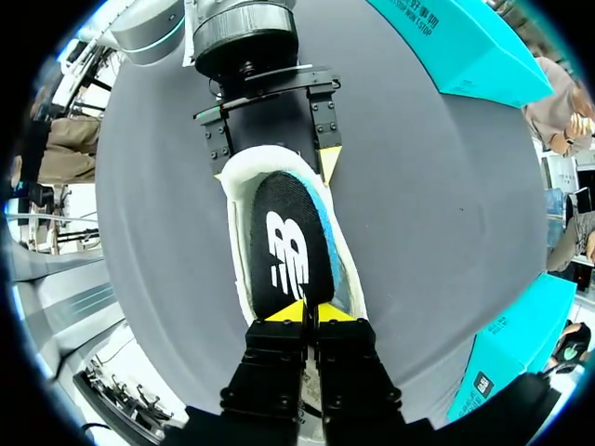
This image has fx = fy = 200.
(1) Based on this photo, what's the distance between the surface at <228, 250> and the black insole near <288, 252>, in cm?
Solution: Just about 13.0 cm.
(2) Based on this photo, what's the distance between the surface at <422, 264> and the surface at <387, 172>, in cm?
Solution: Just about 11.9 cm.
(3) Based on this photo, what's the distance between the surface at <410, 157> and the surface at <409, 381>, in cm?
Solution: Just about 35.2 cm.
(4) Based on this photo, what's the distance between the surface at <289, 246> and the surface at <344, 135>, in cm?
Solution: Just about 15.2 cm.
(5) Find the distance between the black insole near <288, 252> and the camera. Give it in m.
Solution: About 0.113 m from the camera.
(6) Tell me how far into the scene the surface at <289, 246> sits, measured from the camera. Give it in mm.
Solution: Estimated at 112 mm.
